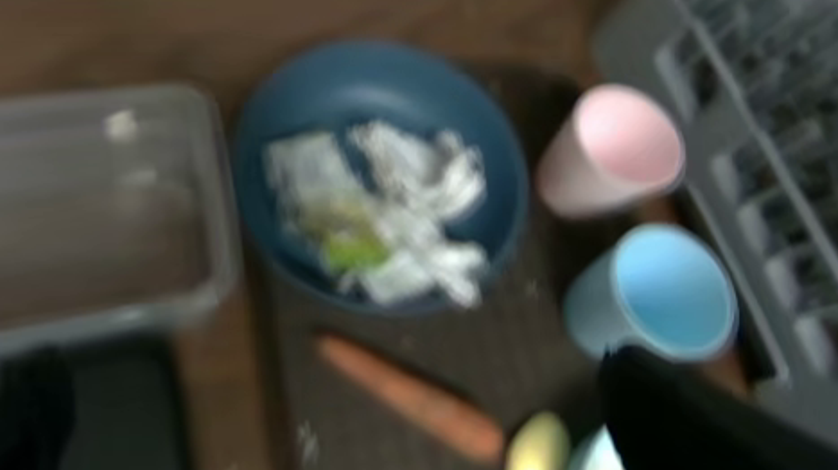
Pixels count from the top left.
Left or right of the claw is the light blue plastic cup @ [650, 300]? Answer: right
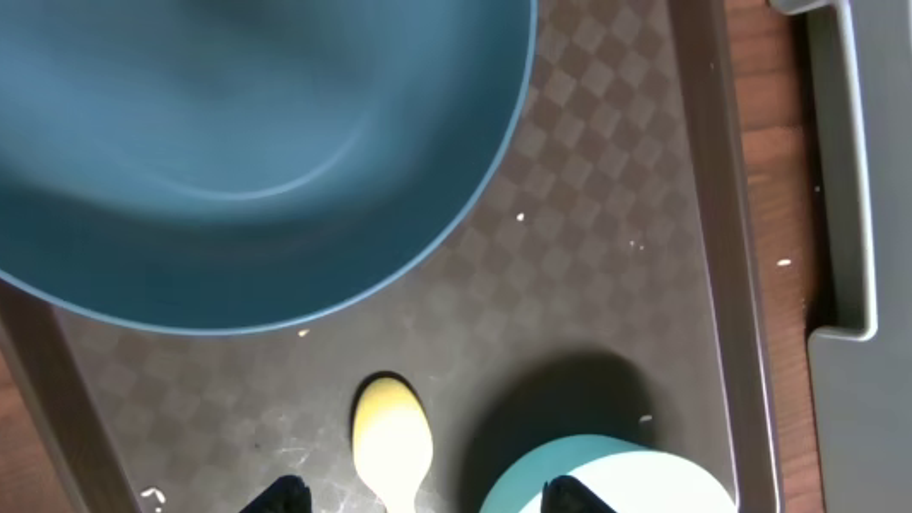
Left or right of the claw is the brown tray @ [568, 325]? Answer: right
